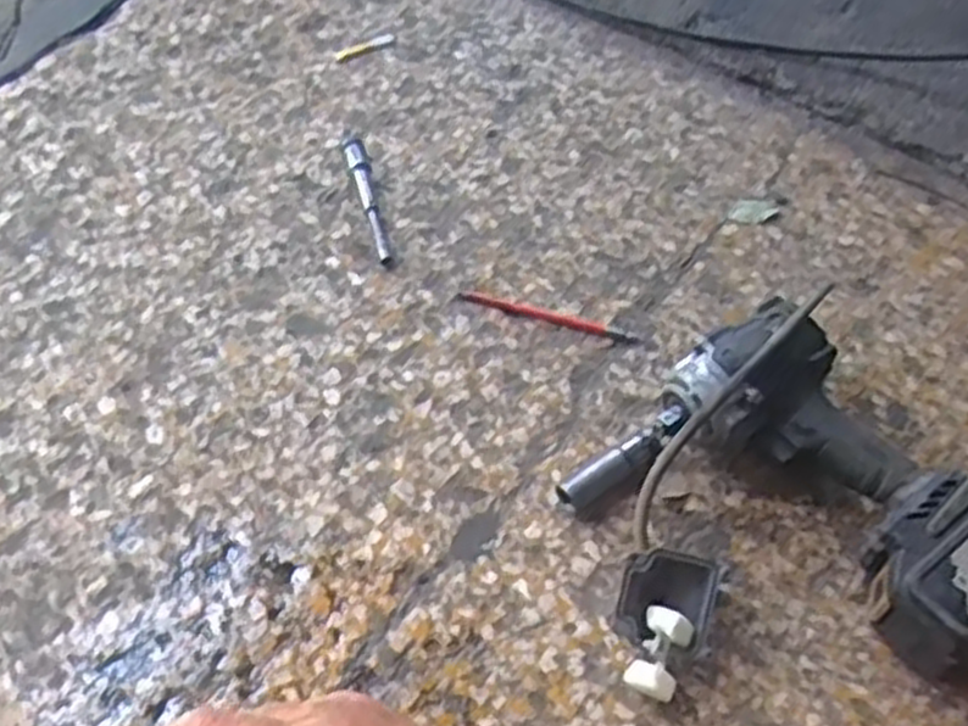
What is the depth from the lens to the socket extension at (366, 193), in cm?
81.6
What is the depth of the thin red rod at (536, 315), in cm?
75.6
